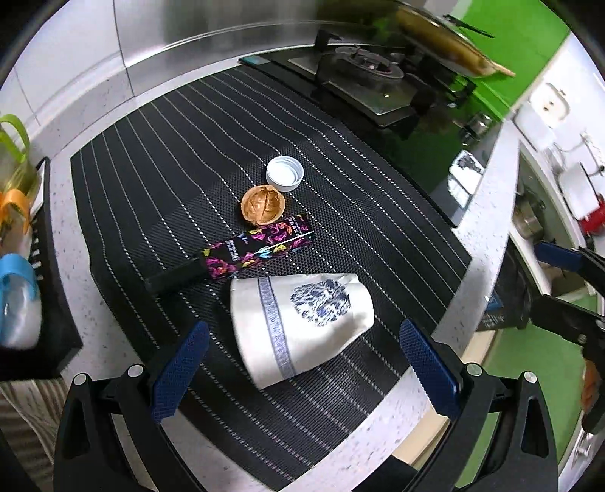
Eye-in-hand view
Euclidean distance the striped black mat at pixel x=151, y=159 to the white bottle cap at pixel x=284, y=173 (mm) ... 141
sensor-to-long flowered wrapper at pixel x=257, y=246 distance (mm) ... 150
d_depth(the striped black mat at pixel x=151, y=159, the crumpled white cup at pixel x=299, y=322) (mm) ... 58
3D dist the crumpled white cup at pixel x=299, y=322 to the long flowered wrapper at pixel x=257, y=246 (mm) ... 57
